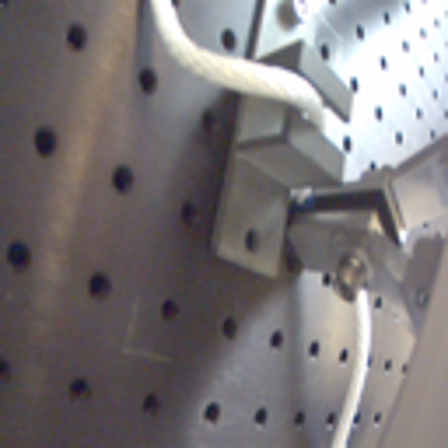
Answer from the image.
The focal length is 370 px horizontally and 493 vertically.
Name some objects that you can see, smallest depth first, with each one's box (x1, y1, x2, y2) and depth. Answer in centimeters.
white rope: [150, 0, 322, 130]; 9.4 cm
gray metal bracket: [214, 42, 354, 276]; 11.5 cm

